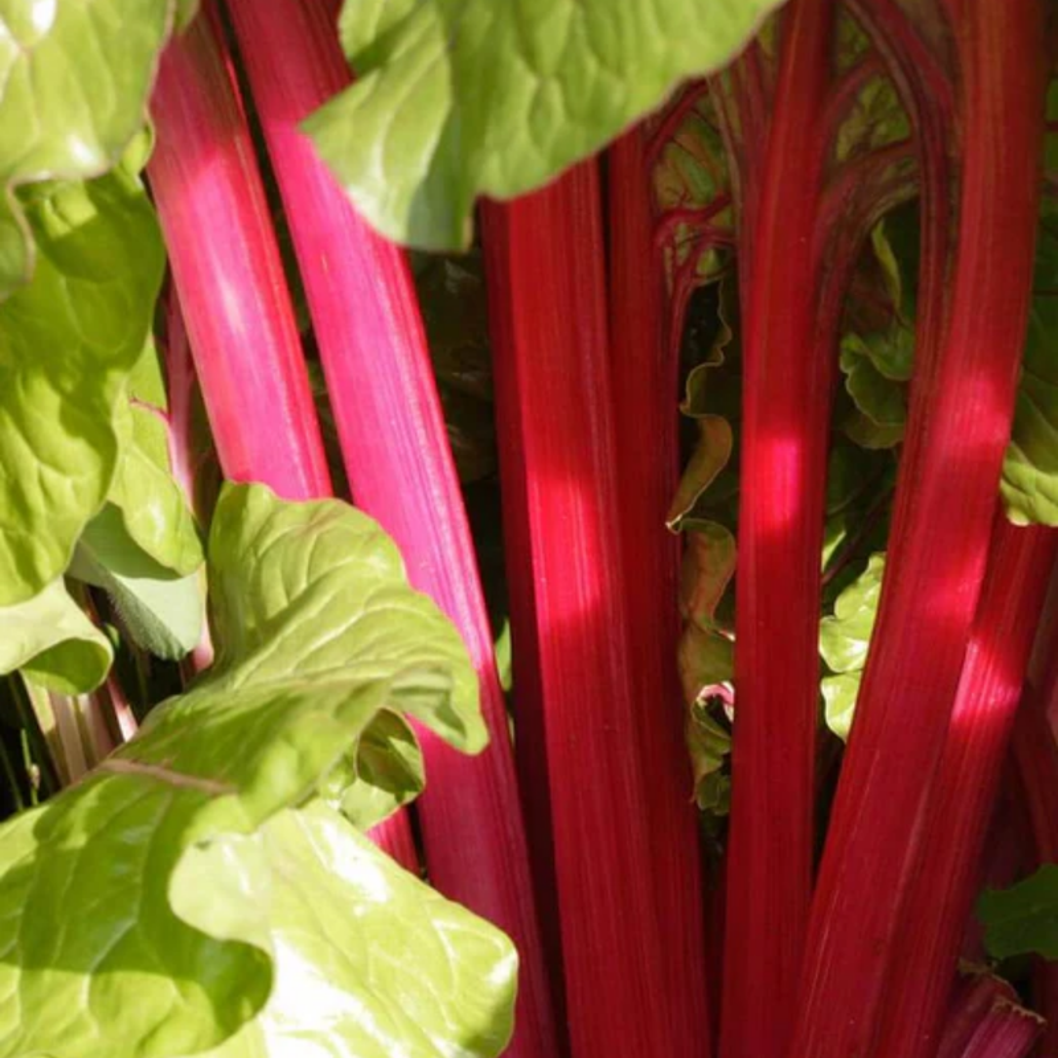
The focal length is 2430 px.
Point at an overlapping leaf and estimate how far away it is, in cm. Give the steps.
Position in the image: (849, 644)
Edge pixels: (831, 729), (872, 556)
Size in pixels = sqrt((872 - 831)^2 + (729 - 556)^2) = 178 px
Real size ≈ 5.7 cm
Depth = focal length * real size / size in pixels = 2430 * 5.7 / 178 = 77.8 cm
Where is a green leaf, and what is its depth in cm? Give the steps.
Position in the image: (336, 597)
Edge pixels: (214, 525), (487, 734)
Size in pixels = sqrt((487 - 214)^2 + (734 - 525)^2) = 344 px
Real size ≈ 9.2 cm
Depth = focal length * real size / size in pixels = 2430 * 9.2 / 344 = 65.0 cm
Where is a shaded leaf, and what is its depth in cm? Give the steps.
Position in the image: (140, 587)
Edge pixels: (85, 527), (193, 648)
Size in pixels = sqrt((193 - 85)^2 + (648 - 527)^2) = 162 px
Real size ≈ 4.7 cm
Depth = focal length * real size / size in pixels = 2430 * 4.7 / 162 = 70.5 cm
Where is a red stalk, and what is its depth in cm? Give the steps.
Position in the image: (233, 292)
Edge pixels: (173, 41), (398, 861)
Size in pixels = sqrt((398 - 173)^2 + (861 - 41)^2) = 850 px
Real size ≈ 24.3 cm
Depth = focal length * real size / size in pixels = 2430 * 24.3 / 850 = 69.5 cm
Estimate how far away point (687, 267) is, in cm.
75.5
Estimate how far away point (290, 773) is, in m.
0.55
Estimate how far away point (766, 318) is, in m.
0.70
